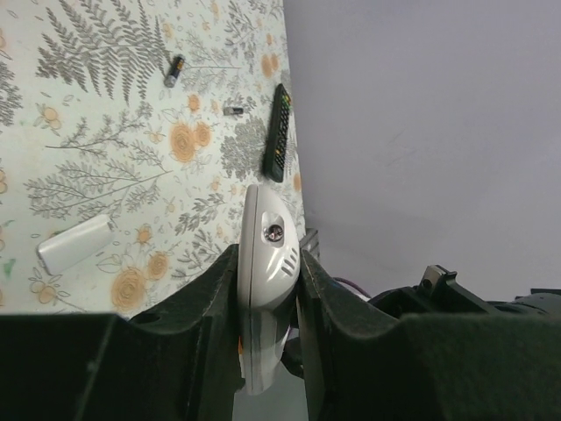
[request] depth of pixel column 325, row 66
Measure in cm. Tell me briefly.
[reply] Looking through the camera, pixel column 325, row 66 is about 71.1cm away.
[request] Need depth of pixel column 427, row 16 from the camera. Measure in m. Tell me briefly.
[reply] The distance from the camera to pixel column 427, row 16 is 0.618m.
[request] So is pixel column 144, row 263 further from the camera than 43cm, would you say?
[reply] No
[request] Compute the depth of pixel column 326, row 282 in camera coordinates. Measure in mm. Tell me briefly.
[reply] From the lens, pixel column 326, row 282 is about 101mm away.
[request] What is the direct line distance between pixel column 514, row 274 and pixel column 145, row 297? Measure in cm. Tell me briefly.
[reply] Pixel column 514, row 274 and pixel column 145, row 297 sit about 68.9cm from each other.
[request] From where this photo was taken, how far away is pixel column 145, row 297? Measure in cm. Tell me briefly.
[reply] Pixel column 145, row 297 appears at a camera distance of 34.2cm.
